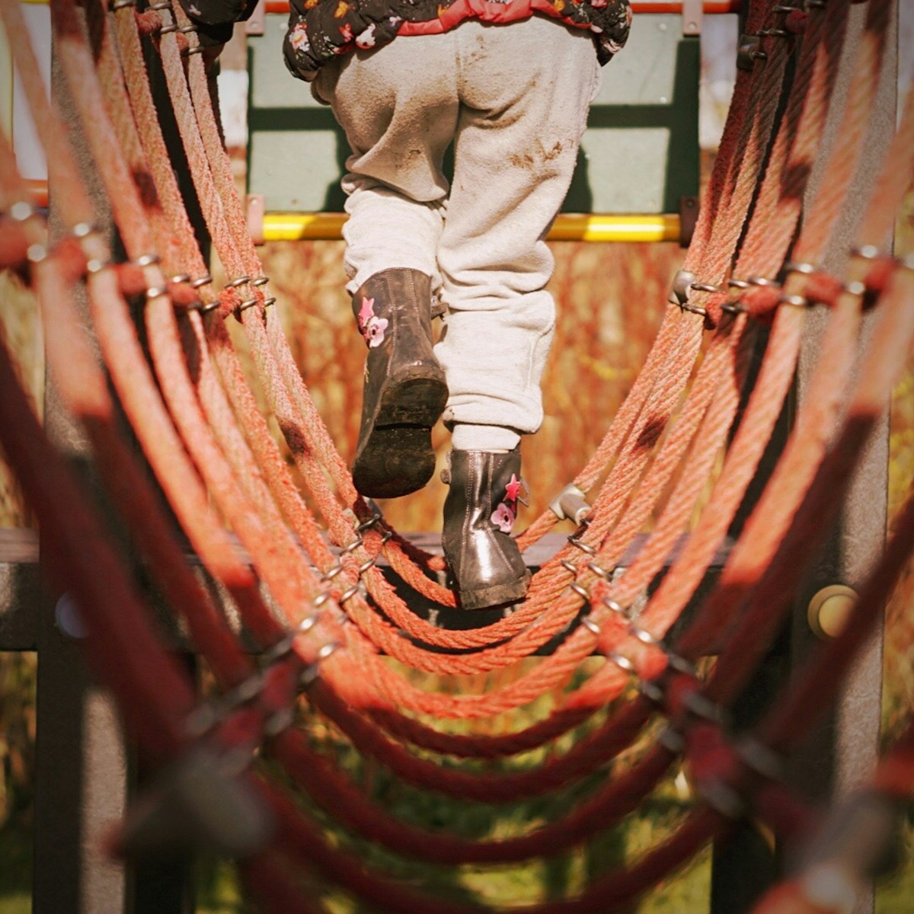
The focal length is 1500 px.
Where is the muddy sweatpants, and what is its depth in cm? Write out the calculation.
Pixel: (480, 202)
Opposite edges: (455, 31), (492, 448)
Size in the image = sqrt((492 - 455)^2 + (448 - 31)^2) = 419 px
True size: about 41.5 cm
Distance from the camera = focal length * true size / size in the image = 1500 * 41.5 / 419 = 148.6 cm
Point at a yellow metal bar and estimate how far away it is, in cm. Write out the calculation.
Pixel: (559, 228)
Opposite edges: (263, 224), (676, 228)
Size in the image = sqrt((676 - 263)^2 + (228 - 224)^2) = 413 px
True size: about 52.6 cm
Distance from the camera = focal length * true size / size in the image = 1500 * 52.6 / 413 = 191.0 cm
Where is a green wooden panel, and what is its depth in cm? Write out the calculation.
Pixel: (609, 152)
Opposite edges: (251, 138), (698, 123)
Size in the image = sqrt((698 - 251)^2 + (138 - 123)^2) = 447 px
True size: about 61.1 cm
Distance from the camera = focal length * true size / size in the image = 1500 * 61.1 / 447 = 205.0 cm
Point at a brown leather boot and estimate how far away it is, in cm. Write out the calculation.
Pixel: (397, 384)
Opposite edges: (394, 497), (399, 269)
Size in the image = sqrt((399 - 394)^2 + (497 - 269)^2) = 228 px
True size: about 21.6 cm
Distance from the camera = focal length * true size / size in the image = 1500 * 21.6 / 228 = 142.1 cm
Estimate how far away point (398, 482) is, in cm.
142.4
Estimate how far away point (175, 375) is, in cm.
119.0
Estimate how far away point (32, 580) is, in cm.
148.0
